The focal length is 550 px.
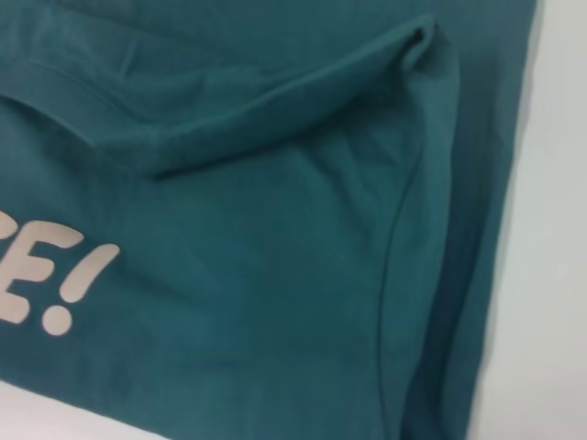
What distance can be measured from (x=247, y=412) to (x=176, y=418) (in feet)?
0.105

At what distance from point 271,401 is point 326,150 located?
0.119 meters

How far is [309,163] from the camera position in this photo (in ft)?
0.890

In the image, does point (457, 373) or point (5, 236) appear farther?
point (5, 236)

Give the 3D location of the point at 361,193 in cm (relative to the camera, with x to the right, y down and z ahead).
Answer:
(3.0, -1.3, 26.2)

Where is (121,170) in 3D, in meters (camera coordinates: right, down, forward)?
(-0.094, -0.027, 0.295)

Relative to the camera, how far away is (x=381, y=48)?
23.6 centimetres

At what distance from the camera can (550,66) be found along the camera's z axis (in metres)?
0.269

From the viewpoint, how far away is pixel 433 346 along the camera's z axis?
0.236 metres

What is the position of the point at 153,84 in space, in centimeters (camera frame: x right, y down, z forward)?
(-7.4, -7.0, 28.4)

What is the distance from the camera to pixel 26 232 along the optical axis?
0.293m

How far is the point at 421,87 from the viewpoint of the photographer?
0.254 metres

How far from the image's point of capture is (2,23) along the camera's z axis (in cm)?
33.7

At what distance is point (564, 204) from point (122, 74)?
22.6 cm

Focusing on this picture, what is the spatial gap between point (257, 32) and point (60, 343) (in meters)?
0.189

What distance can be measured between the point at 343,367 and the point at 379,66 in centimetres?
13.1

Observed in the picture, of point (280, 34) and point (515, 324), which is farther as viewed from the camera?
point (280, 34)

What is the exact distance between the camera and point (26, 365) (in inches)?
10.46

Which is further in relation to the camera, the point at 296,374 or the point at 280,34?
the point at 280,34

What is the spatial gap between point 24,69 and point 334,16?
17.7cm

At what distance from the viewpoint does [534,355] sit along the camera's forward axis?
228mm
